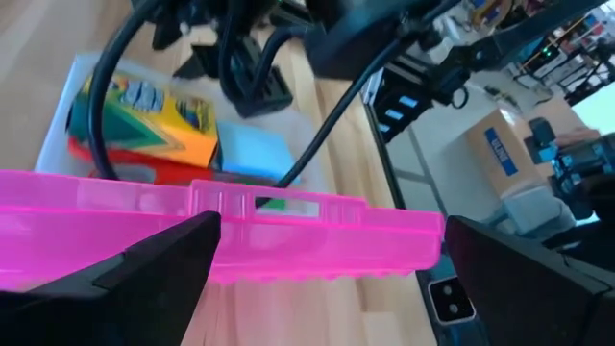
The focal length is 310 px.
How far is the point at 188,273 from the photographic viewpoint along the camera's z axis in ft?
0.282

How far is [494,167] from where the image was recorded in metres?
2.900

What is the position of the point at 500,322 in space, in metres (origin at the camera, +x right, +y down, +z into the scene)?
(0.051, 0.039, 0.082)

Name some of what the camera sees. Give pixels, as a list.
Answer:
- light-blue notepad (256,152)
- crayon box (158,121)

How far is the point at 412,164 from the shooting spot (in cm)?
233.4

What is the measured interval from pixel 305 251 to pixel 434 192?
232.3cm

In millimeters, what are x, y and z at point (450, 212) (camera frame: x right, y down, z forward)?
(1017, 265, 2248)

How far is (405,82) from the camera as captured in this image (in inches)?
24.77

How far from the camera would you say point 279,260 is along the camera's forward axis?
14.9 centimetres

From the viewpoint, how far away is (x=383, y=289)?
12.84 inches

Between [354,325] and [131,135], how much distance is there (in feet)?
0.794

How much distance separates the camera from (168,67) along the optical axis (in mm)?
329

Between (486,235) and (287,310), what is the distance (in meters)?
0.208

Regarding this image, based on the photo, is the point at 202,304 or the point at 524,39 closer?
the point at 202,304

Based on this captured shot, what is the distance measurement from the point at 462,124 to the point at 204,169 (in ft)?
11.697

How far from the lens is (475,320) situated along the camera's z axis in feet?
1.003

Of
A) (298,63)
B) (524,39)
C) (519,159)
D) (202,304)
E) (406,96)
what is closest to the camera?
(202,304)

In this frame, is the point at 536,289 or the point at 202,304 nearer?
the point at 536,289
